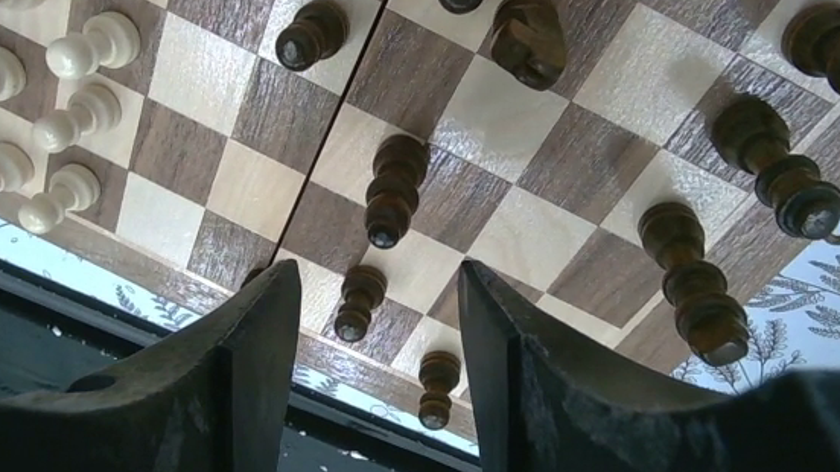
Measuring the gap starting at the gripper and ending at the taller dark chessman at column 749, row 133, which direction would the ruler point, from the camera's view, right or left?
Right.
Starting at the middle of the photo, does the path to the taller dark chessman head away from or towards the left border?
Away from.
